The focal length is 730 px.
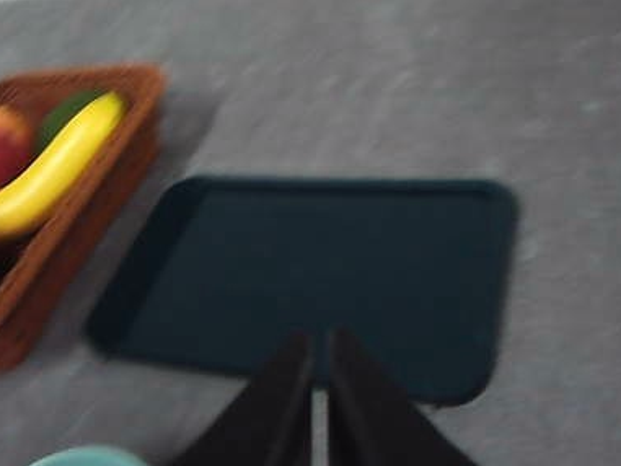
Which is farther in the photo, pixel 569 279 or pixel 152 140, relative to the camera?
pixel 152 140

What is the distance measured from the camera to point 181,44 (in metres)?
0.741

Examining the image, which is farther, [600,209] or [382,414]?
[600,209]

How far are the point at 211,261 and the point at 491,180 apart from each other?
19.8cm

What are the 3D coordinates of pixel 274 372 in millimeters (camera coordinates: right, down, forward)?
(-5, 20, 106)

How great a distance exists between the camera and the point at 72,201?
503mm

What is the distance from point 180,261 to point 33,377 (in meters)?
0.118

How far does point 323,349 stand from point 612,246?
6.97 inches

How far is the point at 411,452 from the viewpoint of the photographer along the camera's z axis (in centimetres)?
8.4

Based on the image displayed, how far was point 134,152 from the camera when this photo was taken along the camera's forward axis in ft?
1.887

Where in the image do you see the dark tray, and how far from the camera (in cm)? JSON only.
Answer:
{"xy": [320, 261], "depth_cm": 48.0}

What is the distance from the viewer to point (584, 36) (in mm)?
563

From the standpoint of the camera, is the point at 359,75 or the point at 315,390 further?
the point at 359,75

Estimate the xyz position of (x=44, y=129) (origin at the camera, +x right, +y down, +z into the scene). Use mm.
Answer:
(-209, -82, 578)

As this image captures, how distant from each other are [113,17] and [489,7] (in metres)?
0.439

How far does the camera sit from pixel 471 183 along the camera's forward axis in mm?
481

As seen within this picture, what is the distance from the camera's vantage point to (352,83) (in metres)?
0.610

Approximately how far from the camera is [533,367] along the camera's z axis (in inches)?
15.35
